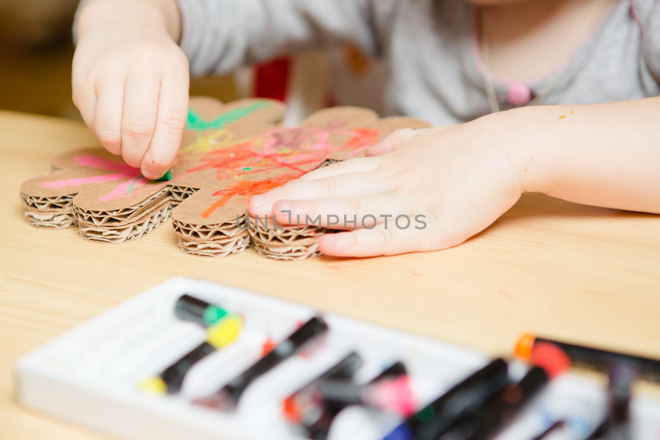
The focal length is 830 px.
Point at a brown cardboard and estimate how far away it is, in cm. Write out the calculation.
Position in the image: (206, 177)
Opposite edges: (28, 216), (424, 124)
Apparent span = sqrt((424 - 28)^2 + (216 - 124)^2) = 407 px
Physical span: about 18.0 cm
Depth = focal length * physical span / apparent span = 830 * 18.0 / 407 = 36.7 cm
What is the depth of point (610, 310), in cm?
29.1
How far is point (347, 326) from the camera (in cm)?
26.4
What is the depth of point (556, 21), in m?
0.464
